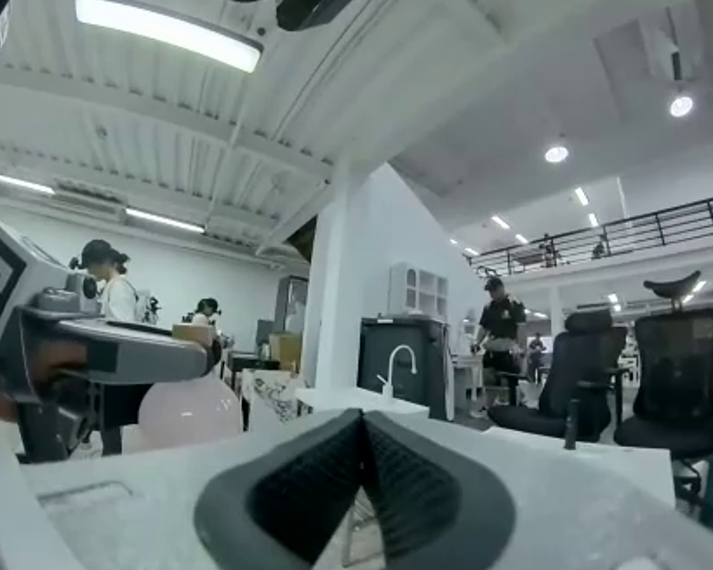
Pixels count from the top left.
- Less than 3 metres from the camera: is that where the spot at (419, 252) is? Reply YES or NO.
- NO
- Please give distance of the spot at (221, 186) from the spot at (242, 284).
- about 2.54 metres
- depth of the curved faucet
If it isn't there, say "missing".
- about 1.58 metres
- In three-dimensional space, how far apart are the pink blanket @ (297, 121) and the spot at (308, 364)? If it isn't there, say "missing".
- missing
